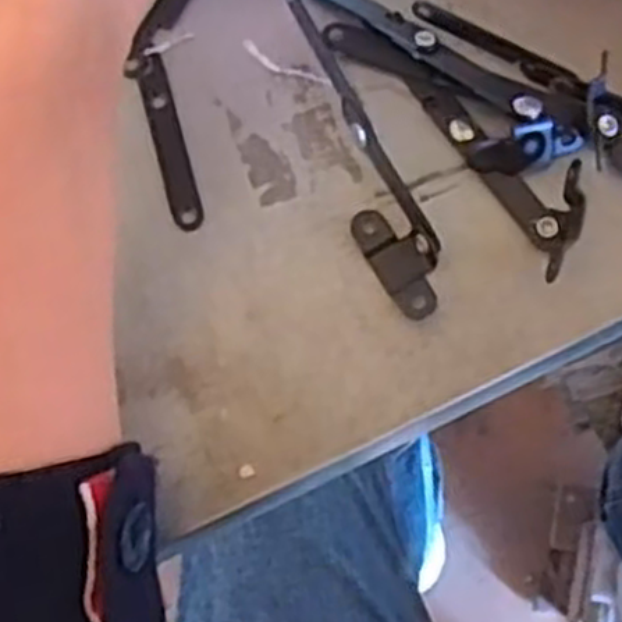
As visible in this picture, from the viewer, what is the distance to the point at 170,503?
283 millimetres

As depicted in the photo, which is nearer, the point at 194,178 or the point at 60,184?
the point at 60,184

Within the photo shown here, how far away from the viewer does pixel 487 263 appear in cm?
29.2

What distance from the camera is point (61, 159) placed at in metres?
0.230

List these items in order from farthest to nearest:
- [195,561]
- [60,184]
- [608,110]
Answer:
[195,561], [608,110], [60,184]

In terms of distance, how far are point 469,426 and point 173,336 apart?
0.835 metres

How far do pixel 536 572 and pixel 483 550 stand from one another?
0.181 feet

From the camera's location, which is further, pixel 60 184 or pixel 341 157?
pixel 341 157

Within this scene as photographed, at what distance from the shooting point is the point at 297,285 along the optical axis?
29.6 centimetres

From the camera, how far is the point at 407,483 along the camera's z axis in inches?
26.97

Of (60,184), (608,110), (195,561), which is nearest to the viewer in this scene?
(60,184)

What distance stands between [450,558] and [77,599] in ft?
2.868

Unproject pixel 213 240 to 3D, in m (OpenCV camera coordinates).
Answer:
(-0.027, -0.020, 0.301)

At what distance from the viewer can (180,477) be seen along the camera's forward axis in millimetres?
285

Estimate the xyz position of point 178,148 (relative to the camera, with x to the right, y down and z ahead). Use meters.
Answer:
(-0.037, -0.047, 0.308)

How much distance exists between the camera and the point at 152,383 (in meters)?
0.292

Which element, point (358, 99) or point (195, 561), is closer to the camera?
point (358, 99)

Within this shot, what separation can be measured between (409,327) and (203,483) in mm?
67

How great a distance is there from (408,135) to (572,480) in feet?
2.715

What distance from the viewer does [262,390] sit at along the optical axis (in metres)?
0.289

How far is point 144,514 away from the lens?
0.247 m

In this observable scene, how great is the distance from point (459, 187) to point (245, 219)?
6.1 centimetres

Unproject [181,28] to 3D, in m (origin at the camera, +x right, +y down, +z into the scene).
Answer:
(-0.038, -0.084, 0.317)
